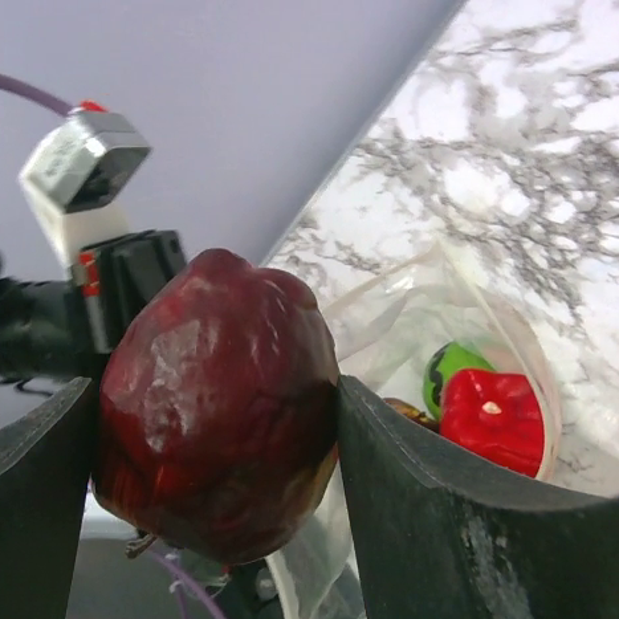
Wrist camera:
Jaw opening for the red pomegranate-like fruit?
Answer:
62 mm.
